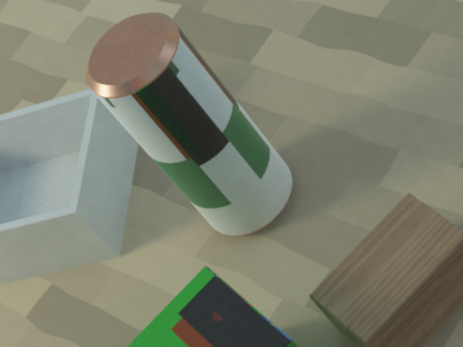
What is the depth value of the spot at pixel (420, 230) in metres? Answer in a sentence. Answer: Its depth is about 0.684 meters.
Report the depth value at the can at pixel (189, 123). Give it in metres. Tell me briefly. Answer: Approximately 0.716 meters.
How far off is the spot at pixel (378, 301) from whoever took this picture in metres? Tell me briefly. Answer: Estimated at 0.672 meters.
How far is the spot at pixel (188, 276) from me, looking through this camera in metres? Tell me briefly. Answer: Close to 0.789 meters.
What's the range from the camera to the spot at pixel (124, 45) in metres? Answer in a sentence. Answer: That's 0.711 meters.
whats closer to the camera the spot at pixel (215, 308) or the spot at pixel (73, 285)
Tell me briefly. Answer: the spot at pixel (215, 308)
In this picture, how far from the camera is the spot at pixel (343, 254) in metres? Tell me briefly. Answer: Estimated at 0.746 meters.
